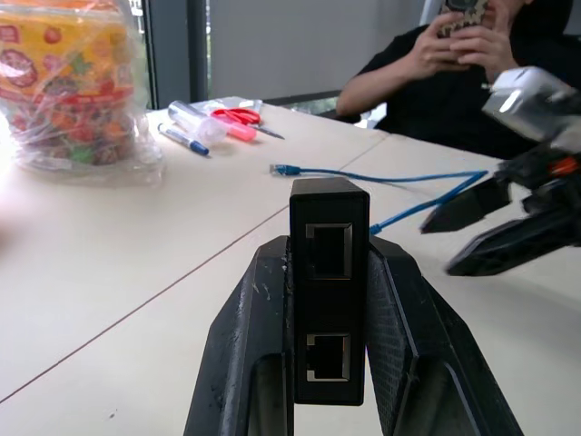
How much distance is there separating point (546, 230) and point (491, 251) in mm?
31

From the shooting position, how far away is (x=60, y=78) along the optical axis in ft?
1.042

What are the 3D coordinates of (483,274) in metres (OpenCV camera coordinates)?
(0.123, 0.036, 0.227)

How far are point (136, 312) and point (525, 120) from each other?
265 mm

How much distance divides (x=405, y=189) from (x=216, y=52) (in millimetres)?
650

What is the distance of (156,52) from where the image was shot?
0.853 m

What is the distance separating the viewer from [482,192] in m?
0.260

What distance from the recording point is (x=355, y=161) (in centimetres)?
53.4

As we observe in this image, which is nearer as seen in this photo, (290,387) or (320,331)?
(290,387)

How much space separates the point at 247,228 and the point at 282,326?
27.8 centimetres

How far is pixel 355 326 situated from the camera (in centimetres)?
8.8

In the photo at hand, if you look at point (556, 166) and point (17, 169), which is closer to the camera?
point (556, 166)

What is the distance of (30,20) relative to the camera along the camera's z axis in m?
0.290

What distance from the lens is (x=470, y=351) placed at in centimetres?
6.0

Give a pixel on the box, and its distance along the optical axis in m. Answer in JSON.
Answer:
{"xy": [329, 299], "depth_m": 0.087}

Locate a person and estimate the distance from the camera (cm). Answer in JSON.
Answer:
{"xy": [454, 64], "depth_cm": 68.0}

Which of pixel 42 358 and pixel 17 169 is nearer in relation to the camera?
pixel 42 358

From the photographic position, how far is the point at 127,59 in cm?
35.8

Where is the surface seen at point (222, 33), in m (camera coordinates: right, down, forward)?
(-0.166, -0.451, 0.861)
